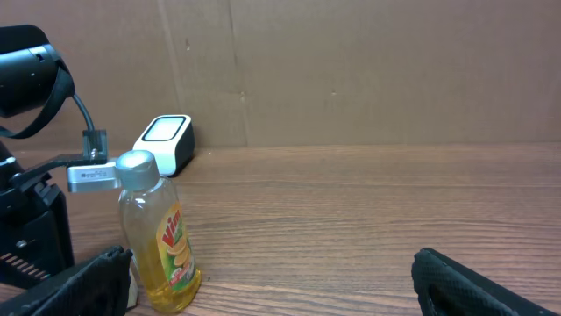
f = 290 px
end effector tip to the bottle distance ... 19.0 cm
